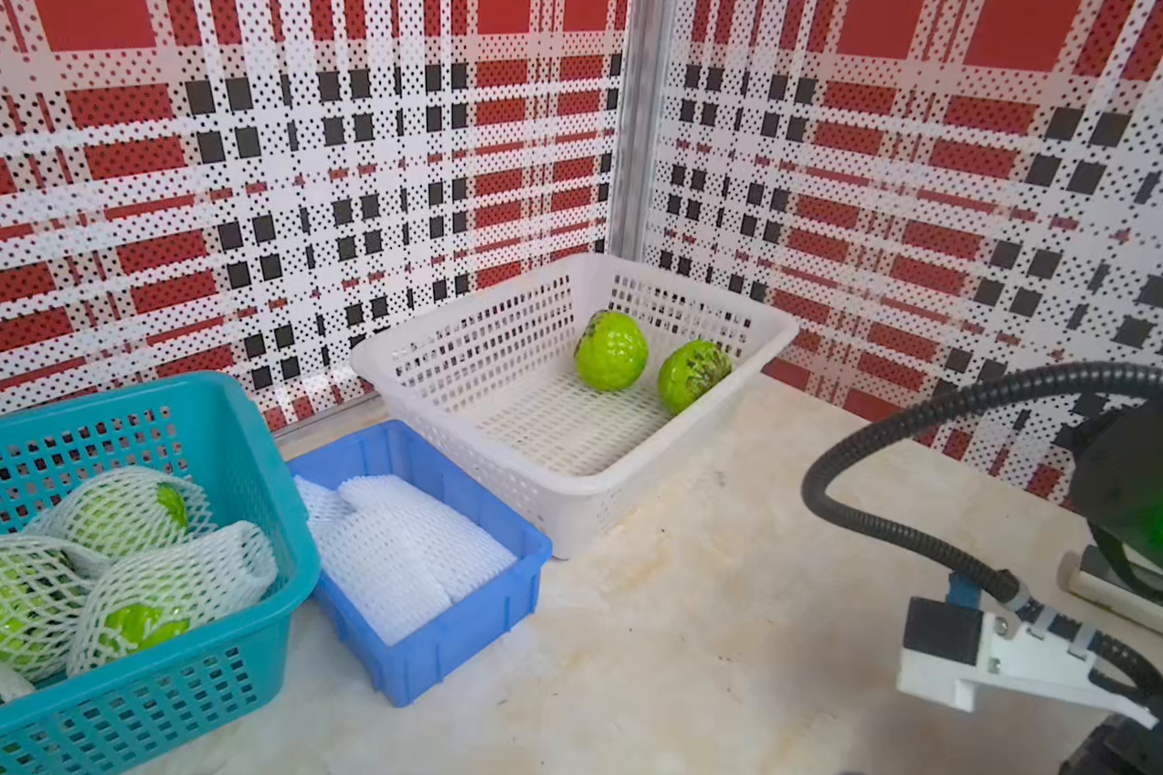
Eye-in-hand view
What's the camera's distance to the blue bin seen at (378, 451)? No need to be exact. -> About 51 centimetres.
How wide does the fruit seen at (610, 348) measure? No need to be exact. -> About 7 centimetres.
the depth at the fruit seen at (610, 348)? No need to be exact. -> About 62 centimetres.
